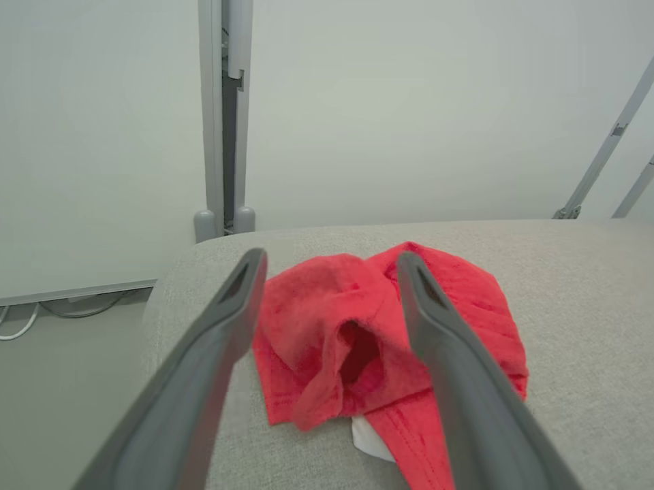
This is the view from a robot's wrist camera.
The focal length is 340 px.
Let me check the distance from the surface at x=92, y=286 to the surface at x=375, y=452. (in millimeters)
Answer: 673 millimeters
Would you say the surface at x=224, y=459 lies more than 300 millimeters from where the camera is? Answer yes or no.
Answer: no
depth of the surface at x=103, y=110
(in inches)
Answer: 19.5 inches
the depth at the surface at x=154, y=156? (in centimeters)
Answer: 55.9 centimeters
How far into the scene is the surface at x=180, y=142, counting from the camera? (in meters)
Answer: 0.560 meters
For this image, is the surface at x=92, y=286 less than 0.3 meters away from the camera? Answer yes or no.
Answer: no
